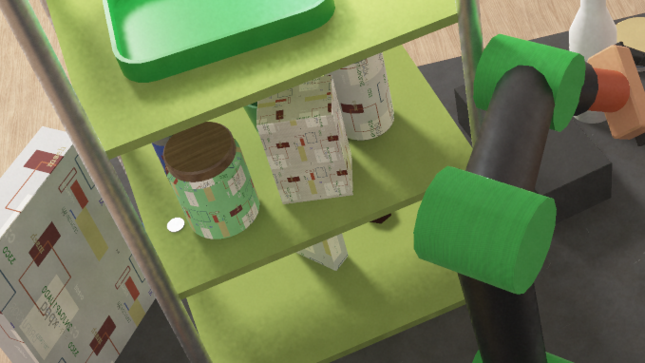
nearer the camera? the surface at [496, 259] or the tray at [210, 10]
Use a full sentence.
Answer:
Looking at the surface at [496, 259] and the tray at [210, 10], what sits nearer the lens is the surface at [496, 259].
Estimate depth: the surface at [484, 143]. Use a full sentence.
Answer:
Looking through the camera, the surface at [484, 143] is about 815 mm away.
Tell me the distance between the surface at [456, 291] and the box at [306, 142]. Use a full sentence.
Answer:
Going straight from the surface at [456, 291] to the box at [306, 142] covers 329 mm.
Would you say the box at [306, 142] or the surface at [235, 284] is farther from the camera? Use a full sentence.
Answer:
Comparing the box at [306, 142] with the surface at [235, 284], the object at greater depth is the surface at [235, 284].
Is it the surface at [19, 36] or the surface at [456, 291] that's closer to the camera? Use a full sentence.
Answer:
Of the surface at [19, 36] and the surface at [456, 291], the one in front from the camera's view is the surface at [19, 36].
